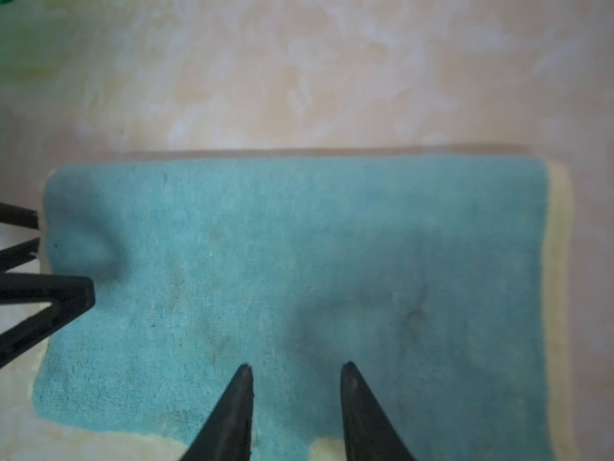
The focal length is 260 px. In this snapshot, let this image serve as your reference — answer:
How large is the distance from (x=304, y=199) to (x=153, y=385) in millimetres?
118

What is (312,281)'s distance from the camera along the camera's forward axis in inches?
4.92

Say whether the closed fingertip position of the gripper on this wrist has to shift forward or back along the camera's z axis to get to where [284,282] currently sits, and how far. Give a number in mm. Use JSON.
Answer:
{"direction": "forward", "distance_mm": 32}

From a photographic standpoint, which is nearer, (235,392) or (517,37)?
(235,392)

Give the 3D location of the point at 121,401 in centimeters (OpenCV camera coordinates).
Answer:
(-9.8, 8.4, 13.0)

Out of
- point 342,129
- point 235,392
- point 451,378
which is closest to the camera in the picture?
point 235,392

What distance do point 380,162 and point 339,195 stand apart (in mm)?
25

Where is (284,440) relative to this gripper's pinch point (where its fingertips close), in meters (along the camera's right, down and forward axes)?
(-0.005, 0.041, 0.026)

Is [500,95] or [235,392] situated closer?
[235,392]

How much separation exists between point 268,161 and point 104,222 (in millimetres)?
96

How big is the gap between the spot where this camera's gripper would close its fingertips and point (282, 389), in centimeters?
3.6

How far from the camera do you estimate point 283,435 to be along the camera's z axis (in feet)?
0.394

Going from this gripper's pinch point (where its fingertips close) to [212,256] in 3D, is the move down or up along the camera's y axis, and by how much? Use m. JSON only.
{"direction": "up", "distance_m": 0.039}

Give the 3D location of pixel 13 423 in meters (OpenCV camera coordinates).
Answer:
(-0.201, 0.123, 0.165)

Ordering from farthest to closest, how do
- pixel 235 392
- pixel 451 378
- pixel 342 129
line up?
pixel 342 129, pixel 451 378, pixel 235 392

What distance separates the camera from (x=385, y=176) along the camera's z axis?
126 mm

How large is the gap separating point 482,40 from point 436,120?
0.041 m

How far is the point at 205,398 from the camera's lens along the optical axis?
4.94 inches

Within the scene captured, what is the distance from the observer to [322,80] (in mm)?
141

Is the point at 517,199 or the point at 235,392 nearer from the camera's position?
the point at 235,392

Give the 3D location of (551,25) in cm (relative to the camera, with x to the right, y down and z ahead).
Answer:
(11.0, -8.7, 12.2)

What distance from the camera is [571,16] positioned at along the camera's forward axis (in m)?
0.121

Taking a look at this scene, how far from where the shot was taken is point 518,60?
124mm

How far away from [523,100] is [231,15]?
0.162 metres

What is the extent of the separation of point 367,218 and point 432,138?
0.049m

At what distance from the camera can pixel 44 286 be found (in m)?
0.100

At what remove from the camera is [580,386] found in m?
0.110
